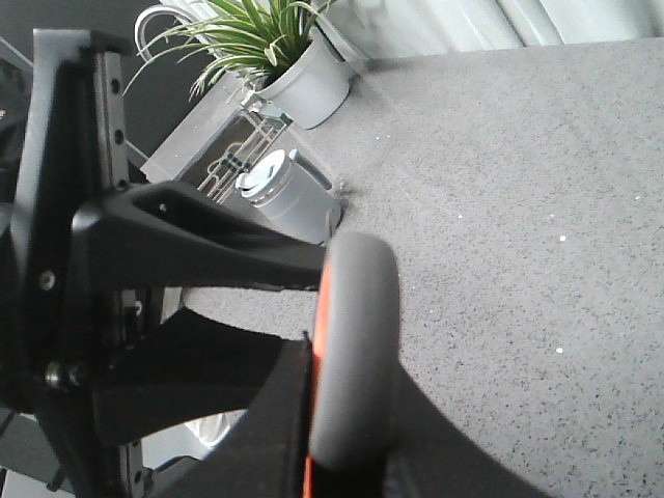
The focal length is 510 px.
Question: quick check: the surface at 558,110 or the surface at 64,38 closer to cam?
Answer: surface at 64,38

Question: quick check: the surface at 568,75 or the surface at 355,433 closer to cam?
Answer: surface at 355,433

Question: quick check: the surface at 299,341 or the surface at 637,242 closer to cam?
Answer: surface at 299,341

Question: Quick one: depth of the surface at 250,72? Use mm. Number only.
Answer: 1057

Question: The surface at 637,242 and the surface at 64,38: distance? Use mm. Number only.
Answer: 416

Question: Between the surface at 558,110 and the surface at 355,433, what's the distance? Use mm. Number only.
Answer: 597

Question: Distance of the surface at 568,75 relative to the surface at 299,341? Use mm. Number only.
Answer: 615

